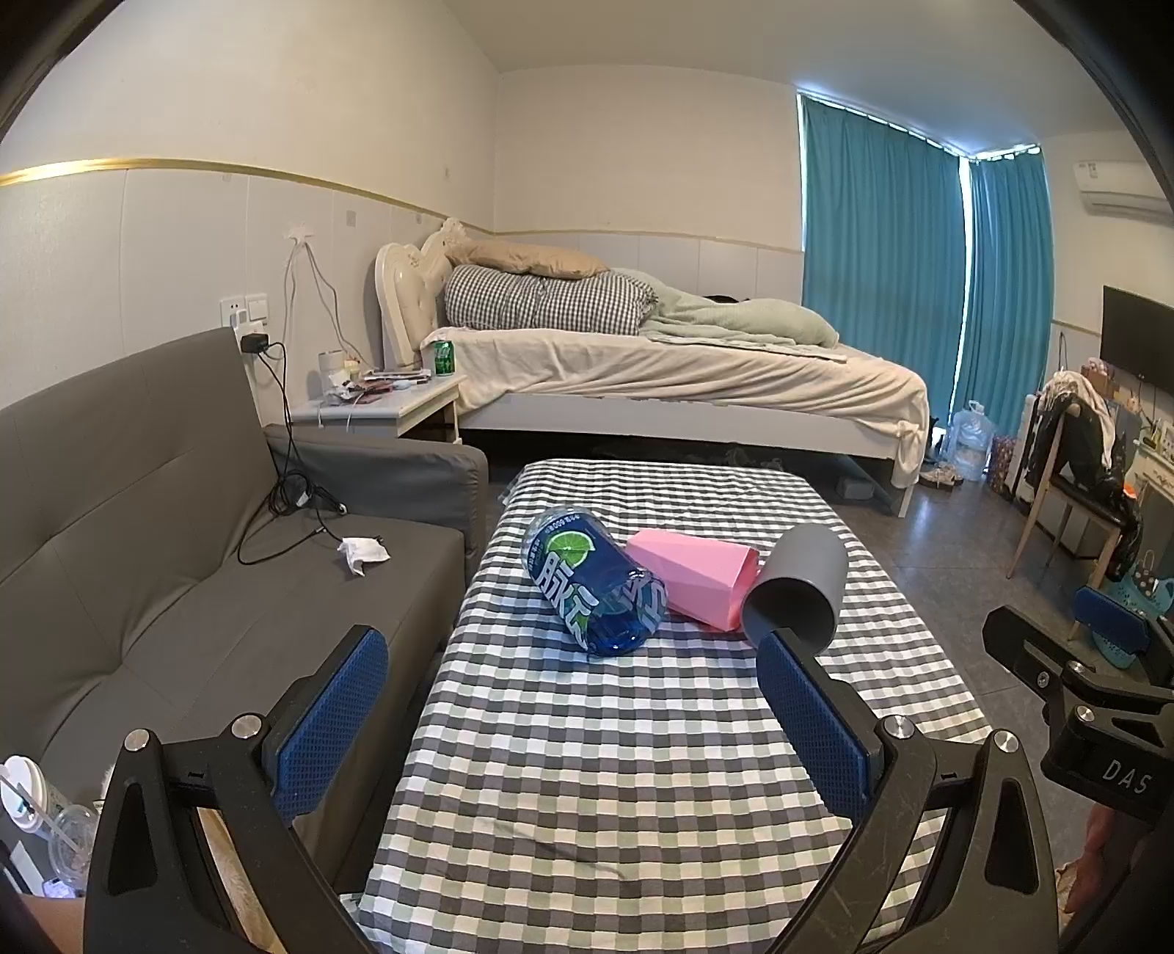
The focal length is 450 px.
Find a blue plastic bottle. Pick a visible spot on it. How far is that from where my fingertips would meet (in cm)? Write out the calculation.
Where the fingertips would meet: pixel (569, 619), depth ≈ 13.1 cm
Blue plastic bottle: pixel (605, 597), depth ≈ 26.7 cm
Forward = object depth − fingertip depth = 26.7 − 13.1 = 13.6 cm
Right of the fingertips ≈ 2.2 cm
Down from the fingertips ≈ 2.3 cm
Distance = √(forward² + right² + down²) = √(13.6² + 2.2² + 2.3²) = 14.0 cm
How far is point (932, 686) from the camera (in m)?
0.23
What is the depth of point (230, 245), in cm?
72.9
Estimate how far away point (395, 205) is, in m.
1.44
